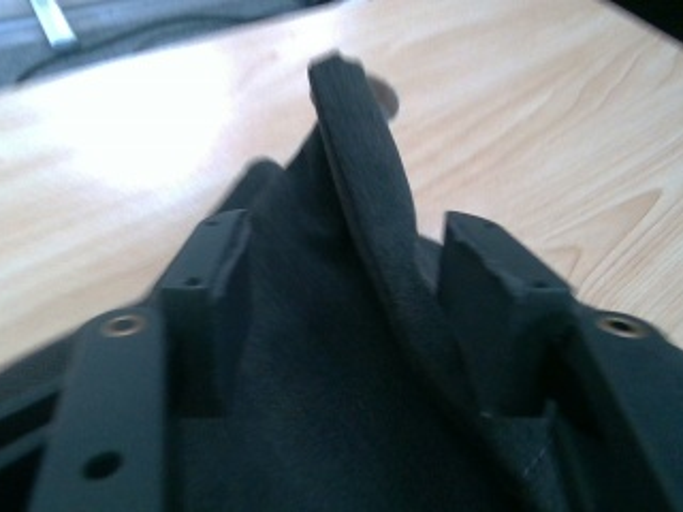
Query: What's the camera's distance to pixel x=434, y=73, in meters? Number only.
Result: 0.276
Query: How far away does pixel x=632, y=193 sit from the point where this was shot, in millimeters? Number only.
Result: 242
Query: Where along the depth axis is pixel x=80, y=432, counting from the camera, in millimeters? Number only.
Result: 52
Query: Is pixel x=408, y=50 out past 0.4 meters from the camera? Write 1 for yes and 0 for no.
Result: 0
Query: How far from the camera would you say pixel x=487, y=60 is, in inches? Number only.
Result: 11.5
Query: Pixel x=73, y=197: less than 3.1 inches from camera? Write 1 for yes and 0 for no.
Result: 0
